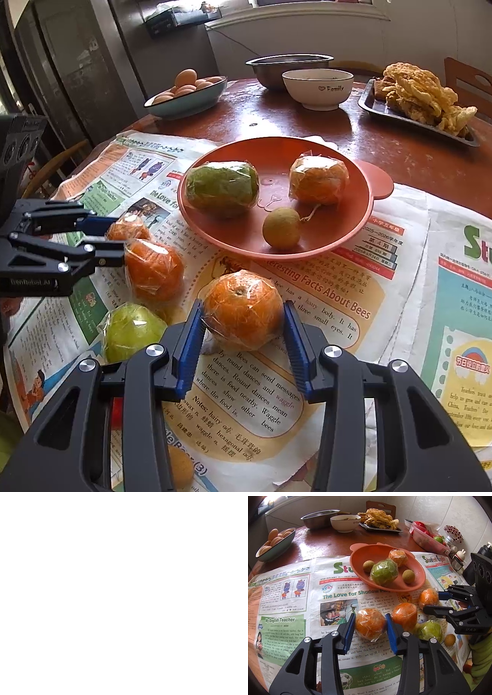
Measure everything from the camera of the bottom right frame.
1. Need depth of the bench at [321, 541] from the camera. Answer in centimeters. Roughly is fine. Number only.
23
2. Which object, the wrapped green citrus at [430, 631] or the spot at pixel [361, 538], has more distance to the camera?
spot at pixel [361, 538]
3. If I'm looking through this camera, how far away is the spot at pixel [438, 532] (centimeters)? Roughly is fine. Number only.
34
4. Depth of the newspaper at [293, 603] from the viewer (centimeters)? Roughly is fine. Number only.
12
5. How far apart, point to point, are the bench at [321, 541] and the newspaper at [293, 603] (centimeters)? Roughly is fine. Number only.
21
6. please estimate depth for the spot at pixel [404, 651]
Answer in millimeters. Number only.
64
